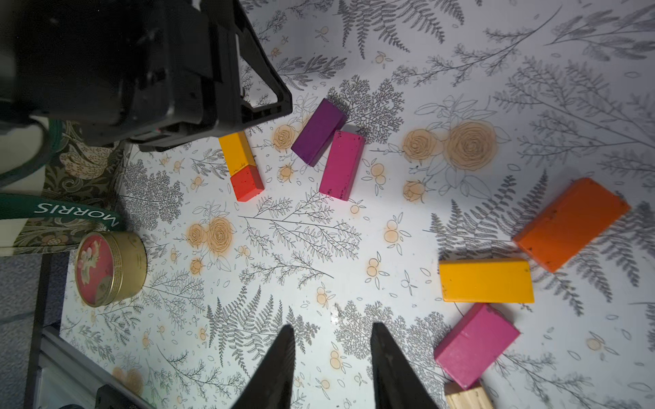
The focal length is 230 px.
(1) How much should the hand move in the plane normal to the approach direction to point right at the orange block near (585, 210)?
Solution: 17.4 centimeters to the right / 1.5 centimeters up
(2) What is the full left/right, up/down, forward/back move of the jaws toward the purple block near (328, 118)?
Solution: 0.4 centimeters to the left / 5.9 centimeters up / 18.0 centimeters forward
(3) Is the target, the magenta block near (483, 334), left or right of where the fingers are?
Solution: Right
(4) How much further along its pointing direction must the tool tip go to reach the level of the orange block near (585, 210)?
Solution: About 7.8 centimeters
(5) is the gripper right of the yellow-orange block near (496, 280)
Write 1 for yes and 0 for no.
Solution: 0
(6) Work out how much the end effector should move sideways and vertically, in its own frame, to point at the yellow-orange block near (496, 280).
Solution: 12.5 centimeters to the right / 3.7 centimeters down
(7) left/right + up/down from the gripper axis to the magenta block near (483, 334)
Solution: 11.6 centimeters to the right / 7.3 centimeters down
